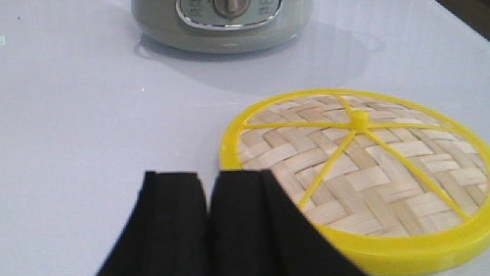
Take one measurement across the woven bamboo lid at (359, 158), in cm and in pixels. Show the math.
Physical size ≈ 21.3 cm
Endpoints: (274, 98), (485, 248)
Apparent size = sqrt((485 - 274)^2 + (248 - 98)^2) = 259 px
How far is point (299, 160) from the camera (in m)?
0.378
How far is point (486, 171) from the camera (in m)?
0.382
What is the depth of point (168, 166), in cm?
42.5
